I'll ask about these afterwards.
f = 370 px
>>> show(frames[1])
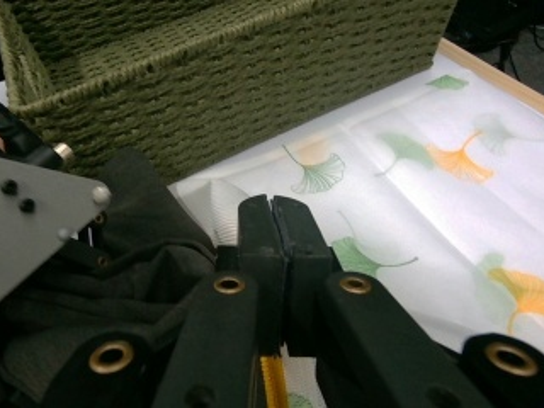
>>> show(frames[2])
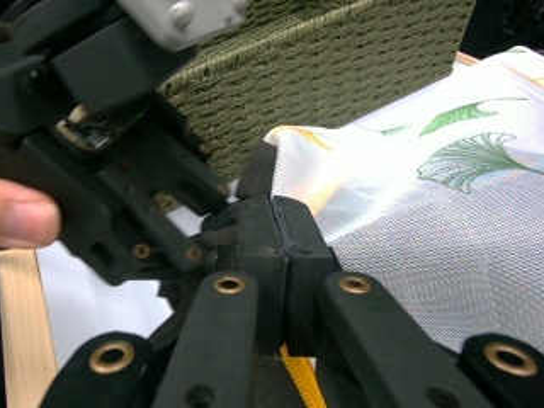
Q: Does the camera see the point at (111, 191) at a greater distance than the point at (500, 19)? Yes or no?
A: No.
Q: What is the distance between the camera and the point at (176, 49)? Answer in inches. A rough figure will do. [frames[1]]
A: Close to 9 inches.
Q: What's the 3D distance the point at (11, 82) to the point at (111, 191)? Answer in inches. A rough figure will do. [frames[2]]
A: Around 2 inches.
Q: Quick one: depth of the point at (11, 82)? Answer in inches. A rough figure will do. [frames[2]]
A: I'd say 4 inches.
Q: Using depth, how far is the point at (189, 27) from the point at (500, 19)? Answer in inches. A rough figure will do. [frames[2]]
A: roughly 65 inches
